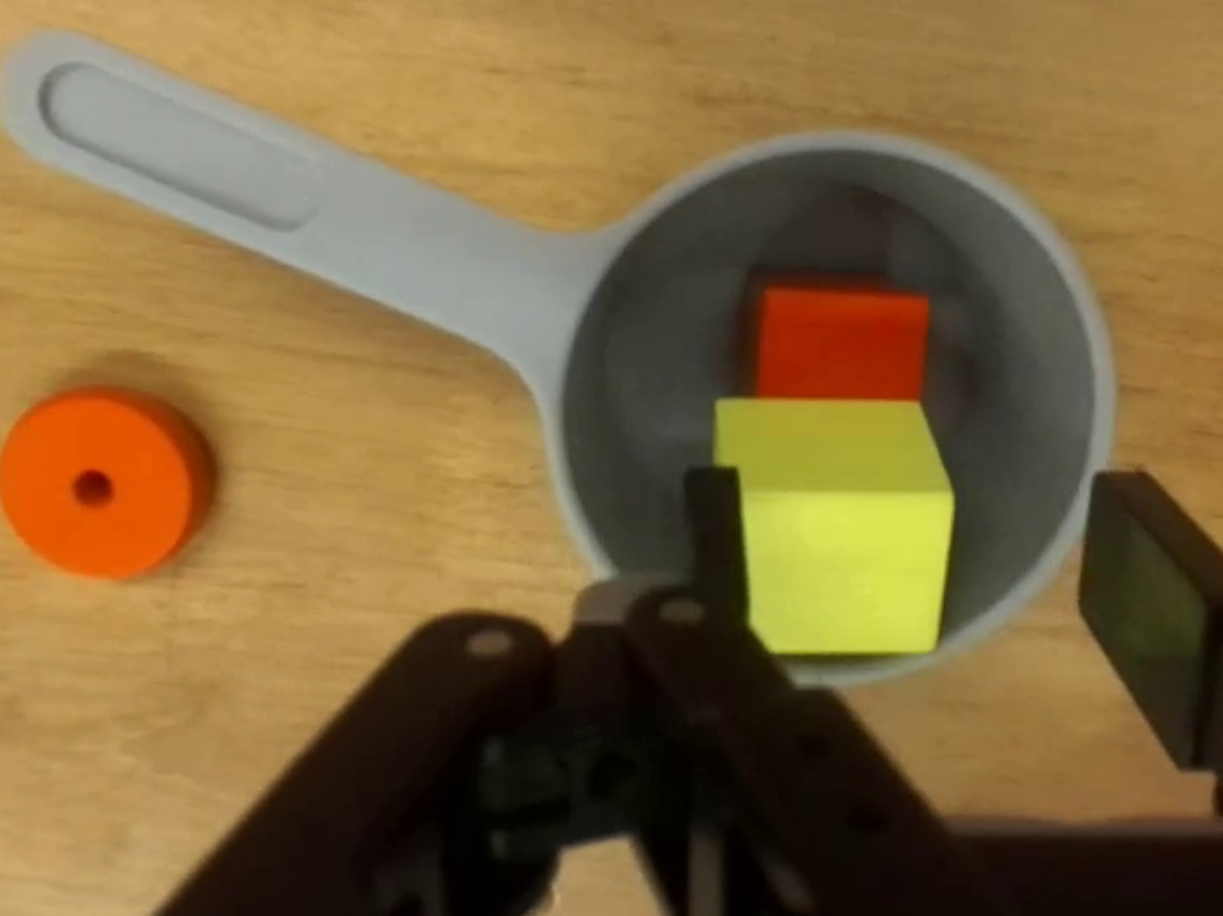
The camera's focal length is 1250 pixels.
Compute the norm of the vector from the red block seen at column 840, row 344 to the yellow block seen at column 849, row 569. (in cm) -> Around 4.1 cm.
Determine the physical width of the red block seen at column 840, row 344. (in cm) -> Around 1.9 cm.
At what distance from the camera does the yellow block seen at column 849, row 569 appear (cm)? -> Around 18.7 cm.
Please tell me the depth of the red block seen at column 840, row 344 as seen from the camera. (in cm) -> Around 20.8 cm.
